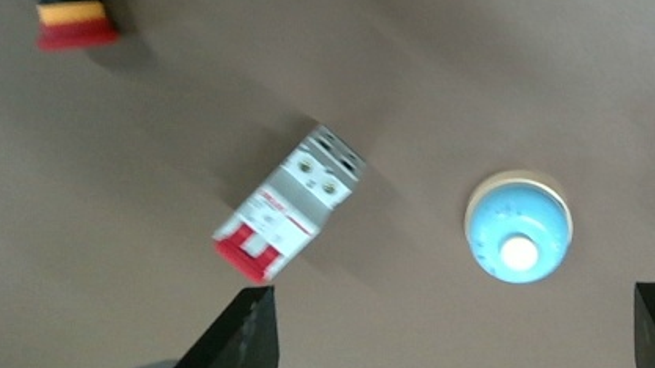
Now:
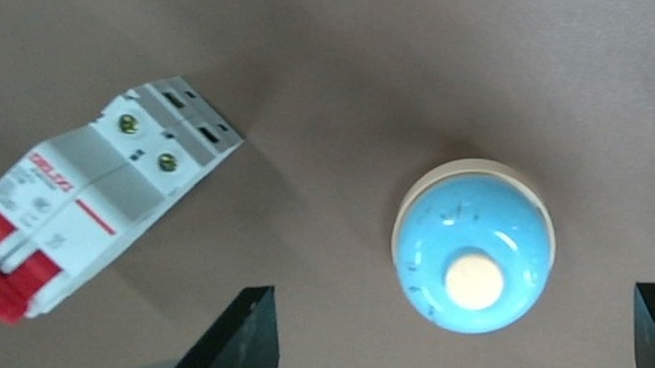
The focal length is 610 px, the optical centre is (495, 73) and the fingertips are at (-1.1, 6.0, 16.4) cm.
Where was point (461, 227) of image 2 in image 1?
[509, 219]
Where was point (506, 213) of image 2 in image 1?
[538, 208]
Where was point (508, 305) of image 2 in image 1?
[542, 266]
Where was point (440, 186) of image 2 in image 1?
[495, 192]
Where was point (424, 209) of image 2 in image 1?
[485, 207]
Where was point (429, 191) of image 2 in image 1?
[488, 195]
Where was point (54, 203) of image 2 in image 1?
[275, 218]
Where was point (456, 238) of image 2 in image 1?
[506, 226]
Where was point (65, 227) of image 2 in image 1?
[282, 231]
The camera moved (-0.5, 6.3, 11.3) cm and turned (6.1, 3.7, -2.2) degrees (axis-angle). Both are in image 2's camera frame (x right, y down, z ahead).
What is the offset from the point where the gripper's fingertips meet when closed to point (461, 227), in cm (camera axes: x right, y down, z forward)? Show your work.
Match in image 1: (509, 219)
Lens distortion: small
Without the rotation = (509, 219) rotated by (-6.1, -3.7, 2.2) degrees = (462, 290)
Shift in y = 290 − 227 = 63 px
Pixels from centre = 290 − 73 = 217 px
Depth = (focal length × move down − pixels from centre × move ahead) ÷ shift = (610 × 6.3 − 217 × 11.3) ÷ 63 = (3843 − 2452.1) ÷ 63 = 1390.9 ÷ 63 = 22.1 cm
Right of the camera = (x − centre x) × depth ÷ focal length = (461 − 495) × 22.1 ÷ 610 = -1.2 cm
Down from the camera = (y − centre y) × depth ÷ focal length = (227 − 73) × 22.1 ÷ 610 = 5.6 cm
From the fingertips = (right, down, depth) − fingertips = (-1.2, 5.6, 22.1) − (-1.1, 6.0, 16.4) = (-0.1, -0.4, 5.7) cm
Between the fingers? no
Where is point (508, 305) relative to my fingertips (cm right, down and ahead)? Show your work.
Match in image 1: (542, 266)
Lens distortion: small
Without the rotation = (542, 266) rotated by (-6.1, -3.7, 2.2) degrees = (495, 341)
Shift in y = 341 − 305 = 36 px
Pixels from centre = 341 − 73 = 268 px
Depth = (focal length × move down − pixels from centre × move ahead) ÷ shift = (610 × 6.3 − 268 × 11.3) ÷ 36 = (3843 − 3028.4) ÷ 36 = 814.6 ÷ 36 = 22.6 cm
Right of the camera = (x − centre x) × depth ÷ focal length = (508 − 495) × 22.6 ÷ 610 = 0.5 cm
Down from the camera = (y − centre y) × depth ÷ focal length = (305 − 73) × 22.6 ÷ 610 = 8.6 cm
From the fingertips = (right, down, depth) − fingertips = (0.5, 8.6, 22.6) − (-1.1, 6.0, 16.4) = (1.6, 2.6, 6.2) cm
Between the fingers? no
